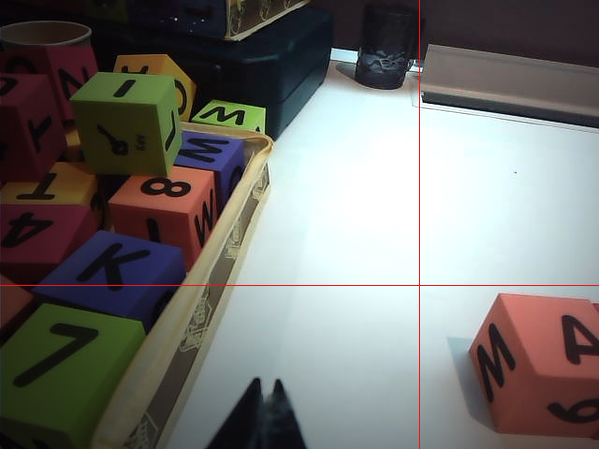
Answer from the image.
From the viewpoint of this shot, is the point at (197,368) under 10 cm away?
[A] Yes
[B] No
[B] No
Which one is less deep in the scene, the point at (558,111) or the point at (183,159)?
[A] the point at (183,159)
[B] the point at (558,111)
[A] the point at (183,159)
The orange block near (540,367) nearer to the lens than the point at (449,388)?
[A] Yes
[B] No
[A] Yes
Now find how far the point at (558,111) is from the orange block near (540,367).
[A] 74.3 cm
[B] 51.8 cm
[B] 51.8 cm
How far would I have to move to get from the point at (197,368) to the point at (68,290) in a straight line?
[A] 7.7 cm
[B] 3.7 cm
[A] 7.7 cm
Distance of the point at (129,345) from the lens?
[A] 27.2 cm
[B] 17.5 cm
[B] 17.5 cm
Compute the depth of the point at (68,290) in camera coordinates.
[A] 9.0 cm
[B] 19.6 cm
[B] 19.6 cm
